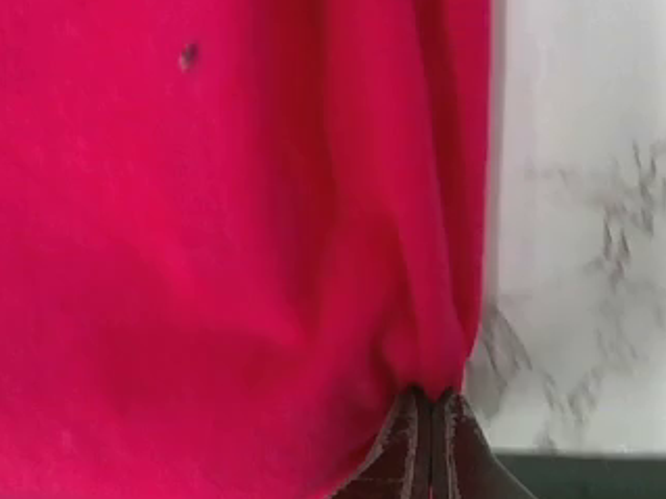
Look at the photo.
Which is closest to the camera between the surface at [654, 182] and the surface at [278, 479]? Answer: the surface at [654, 182]
Guess how far the surface at [239, 55] is from the lens. Give it in inches. Round it. Spell it out. Answer: five inches
Estimate depth: the surface at [529, 301]. Give it in inches. Round it. Spell it out. Answer: six inches
The surface at [278, 479] and the surface at [445, 78]: distance, in inches? Round it. Spell it out. Answer: three inches
Please give distance of the surface at [654, 182] from the surface at [529, 301]. Give it in inches. Round it. Spell it out. Answer: one inch
Compute the depth of the surface at [445, 78] in camera coordinates. Give it in inches. Round it. Spell it out. Answer: five inches
Depth estimate for the surface at [552, 63], please. Give it in inches. Round it. Spell it out. Answer: five inches
